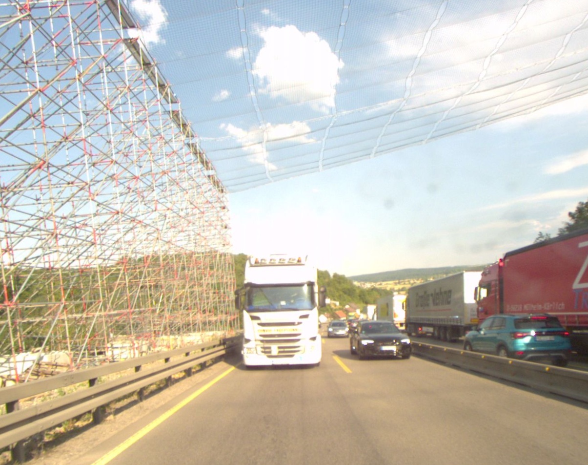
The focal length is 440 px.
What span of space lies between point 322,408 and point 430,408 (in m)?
1.94

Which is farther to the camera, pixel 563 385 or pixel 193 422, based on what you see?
pixel 563 385

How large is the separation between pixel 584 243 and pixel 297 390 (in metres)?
9.57

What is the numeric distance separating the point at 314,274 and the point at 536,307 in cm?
790

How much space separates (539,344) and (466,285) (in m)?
12.1

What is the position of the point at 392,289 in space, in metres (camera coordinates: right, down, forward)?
(9.85, 5.79, 44.72)

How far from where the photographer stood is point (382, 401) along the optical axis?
27.3 ft

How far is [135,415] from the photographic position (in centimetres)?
776

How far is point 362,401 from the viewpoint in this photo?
844cm

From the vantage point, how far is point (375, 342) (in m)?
16.3

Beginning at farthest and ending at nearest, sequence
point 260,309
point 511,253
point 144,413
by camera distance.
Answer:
point 511,253
point 260,309
point 144,413

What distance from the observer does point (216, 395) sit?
376 inches

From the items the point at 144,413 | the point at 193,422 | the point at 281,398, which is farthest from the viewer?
the point at 281,398

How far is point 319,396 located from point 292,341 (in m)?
4.09

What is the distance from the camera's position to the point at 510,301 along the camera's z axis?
56.7 feet

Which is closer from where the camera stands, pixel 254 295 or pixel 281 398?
pixel 281 398

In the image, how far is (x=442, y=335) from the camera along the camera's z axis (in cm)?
2744

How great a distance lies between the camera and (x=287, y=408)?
7.91 metres

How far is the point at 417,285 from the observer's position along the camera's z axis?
34019 mm

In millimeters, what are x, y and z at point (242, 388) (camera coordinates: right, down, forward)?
(-1307, 3878, 10642)

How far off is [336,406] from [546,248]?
10789 millimetres

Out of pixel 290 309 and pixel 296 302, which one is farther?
pixel 296 302

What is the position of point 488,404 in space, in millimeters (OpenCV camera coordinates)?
(3567, 3120, 7700)
